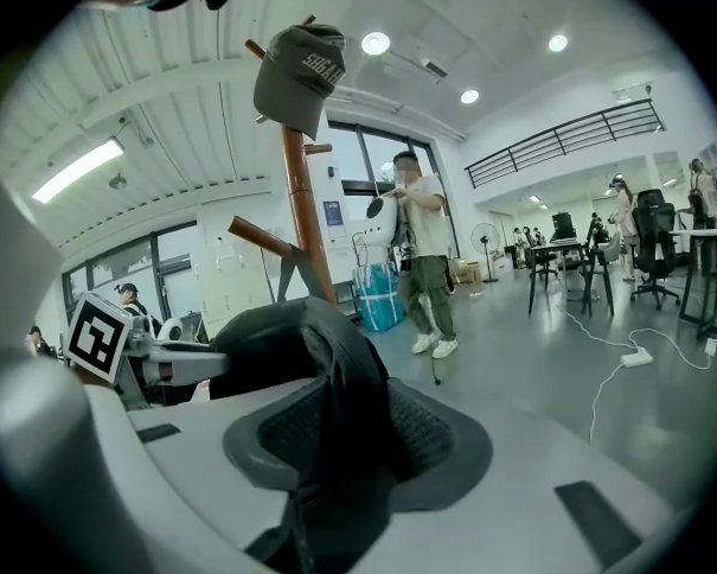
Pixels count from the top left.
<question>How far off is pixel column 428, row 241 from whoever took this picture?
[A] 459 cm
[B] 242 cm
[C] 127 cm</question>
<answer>C</answer>
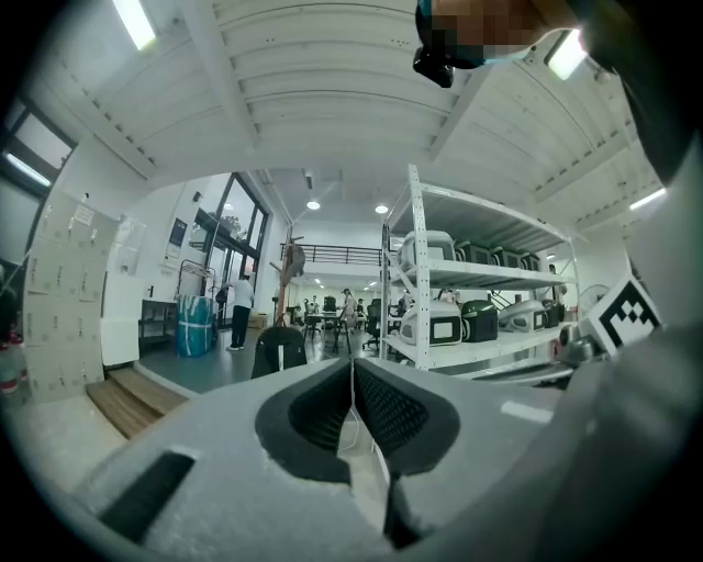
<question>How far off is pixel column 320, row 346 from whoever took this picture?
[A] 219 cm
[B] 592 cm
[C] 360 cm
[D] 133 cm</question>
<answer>C</answer>
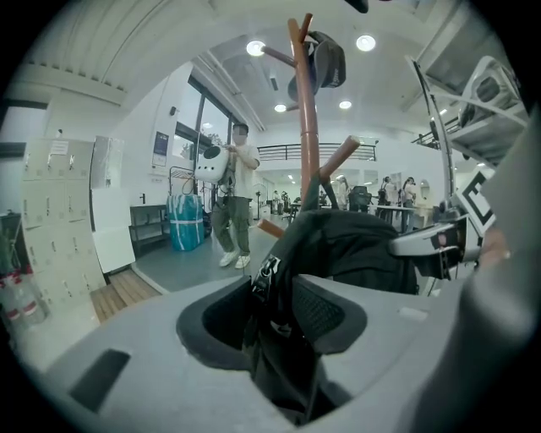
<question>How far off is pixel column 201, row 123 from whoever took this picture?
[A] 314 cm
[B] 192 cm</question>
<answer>A</answer>
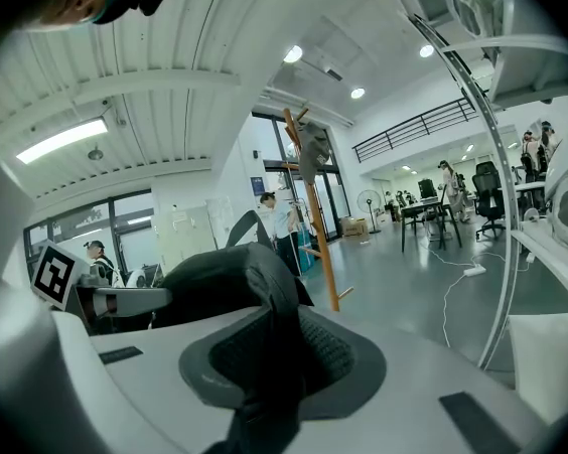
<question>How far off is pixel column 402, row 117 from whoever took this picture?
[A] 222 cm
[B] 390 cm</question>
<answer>B</answer>
